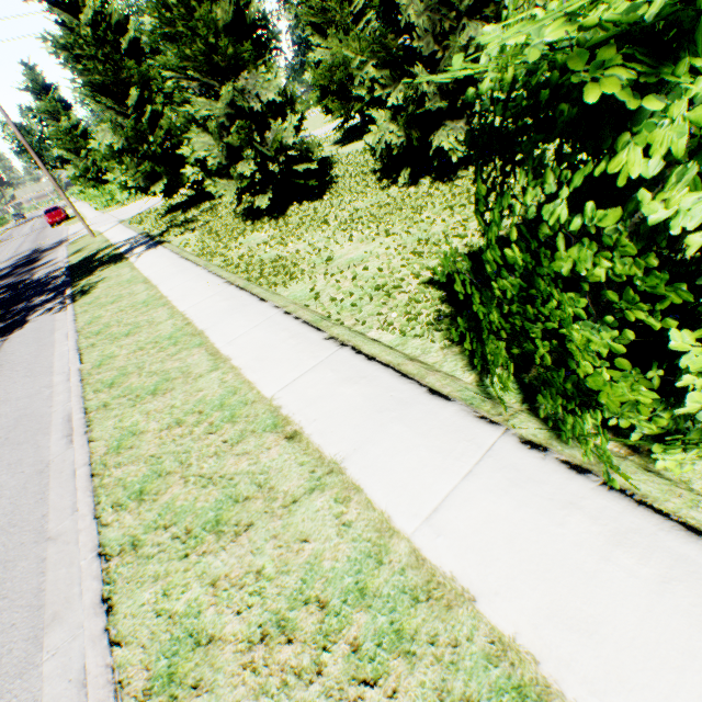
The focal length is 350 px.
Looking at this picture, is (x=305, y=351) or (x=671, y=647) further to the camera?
(x=305, y=351)

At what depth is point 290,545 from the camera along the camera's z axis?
2.60 meters

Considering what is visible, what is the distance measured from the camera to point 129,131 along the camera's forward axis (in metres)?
14.8

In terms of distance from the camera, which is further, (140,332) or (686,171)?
(140,332)

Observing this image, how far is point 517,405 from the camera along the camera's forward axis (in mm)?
3133

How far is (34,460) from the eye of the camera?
458 centimetres

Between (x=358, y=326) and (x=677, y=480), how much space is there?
11.5ft

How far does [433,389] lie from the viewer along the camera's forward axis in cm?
343

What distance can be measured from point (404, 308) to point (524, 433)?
8.30 ft

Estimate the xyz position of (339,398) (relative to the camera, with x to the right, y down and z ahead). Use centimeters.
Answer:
(-12, 50, 371)

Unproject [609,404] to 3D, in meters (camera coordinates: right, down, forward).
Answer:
(1.33, 0.27, 1.80)

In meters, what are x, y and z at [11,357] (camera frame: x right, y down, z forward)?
(-7.76, 0.14, 8.02)

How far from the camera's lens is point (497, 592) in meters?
2.04

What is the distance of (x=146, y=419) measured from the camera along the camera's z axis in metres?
4.39

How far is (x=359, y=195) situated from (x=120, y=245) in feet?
36.9

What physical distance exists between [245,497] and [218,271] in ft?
21.4

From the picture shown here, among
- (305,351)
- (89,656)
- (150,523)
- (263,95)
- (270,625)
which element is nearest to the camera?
(270,625)

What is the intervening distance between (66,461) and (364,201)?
8864 millimetres

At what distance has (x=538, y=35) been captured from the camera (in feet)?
4.10

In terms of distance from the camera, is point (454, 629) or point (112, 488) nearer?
point (454, 629)

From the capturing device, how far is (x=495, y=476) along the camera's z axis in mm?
2582

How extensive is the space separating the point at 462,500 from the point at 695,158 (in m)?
2.21

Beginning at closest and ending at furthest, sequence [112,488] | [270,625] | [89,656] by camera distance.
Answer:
[270,625]
[89,656]
[112,488]
